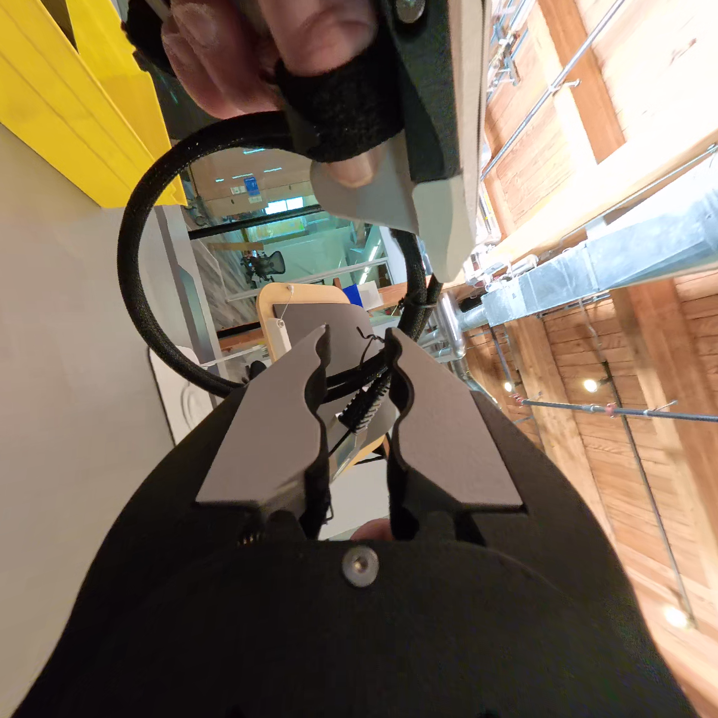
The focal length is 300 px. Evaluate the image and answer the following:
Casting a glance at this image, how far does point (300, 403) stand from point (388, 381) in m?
0.083

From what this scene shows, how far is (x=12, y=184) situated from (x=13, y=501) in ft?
0.895

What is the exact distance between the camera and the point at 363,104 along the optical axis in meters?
0.079

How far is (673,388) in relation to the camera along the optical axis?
80.29 inches

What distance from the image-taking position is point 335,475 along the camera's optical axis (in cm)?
16.9

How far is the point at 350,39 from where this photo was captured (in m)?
0.070

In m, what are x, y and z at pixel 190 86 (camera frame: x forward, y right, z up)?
(0.108, -0.061, 0.098)

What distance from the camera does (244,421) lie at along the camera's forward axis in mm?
82

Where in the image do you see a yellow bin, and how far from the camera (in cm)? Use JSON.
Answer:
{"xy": [70, 116], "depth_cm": 27.9}

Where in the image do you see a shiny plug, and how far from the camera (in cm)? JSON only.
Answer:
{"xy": [351, 442], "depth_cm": 16.0}

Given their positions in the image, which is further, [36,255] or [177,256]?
[177,256]

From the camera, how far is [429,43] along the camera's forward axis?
6.2 cm

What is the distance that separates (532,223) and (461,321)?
1244 millimetres

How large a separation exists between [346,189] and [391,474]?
9.9 cm

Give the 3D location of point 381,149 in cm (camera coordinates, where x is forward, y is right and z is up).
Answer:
(9.5, 0.7, 6.6)

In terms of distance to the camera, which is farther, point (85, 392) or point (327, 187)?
point (85, 392)

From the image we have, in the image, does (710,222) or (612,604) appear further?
(710,222)

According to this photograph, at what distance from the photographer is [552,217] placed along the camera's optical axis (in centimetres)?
224.1

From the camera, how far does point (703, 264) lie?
131.4 centimetres
